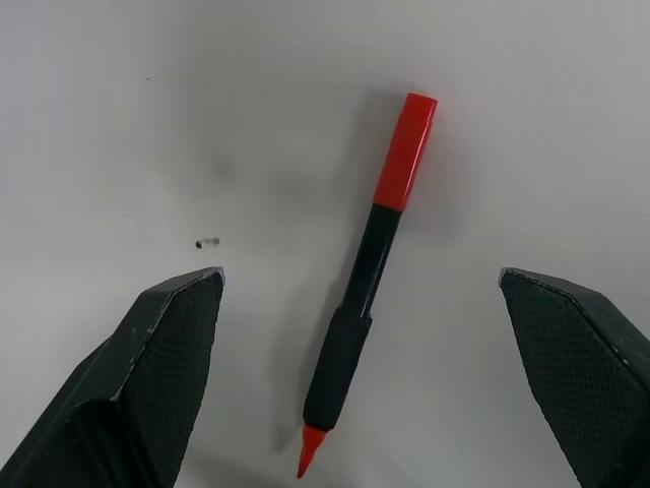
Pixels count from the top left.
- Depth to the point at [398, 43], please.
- ~11 centimeters.
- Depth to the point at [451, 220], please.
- ~12 centimeters.
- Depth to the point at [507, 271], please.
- ~10 centimeters.
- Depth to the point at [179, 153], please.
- ~13 centimeters.
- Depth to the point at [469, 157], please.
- ~11 centimeters.
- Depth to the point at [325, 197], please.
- ~13 centimeters.
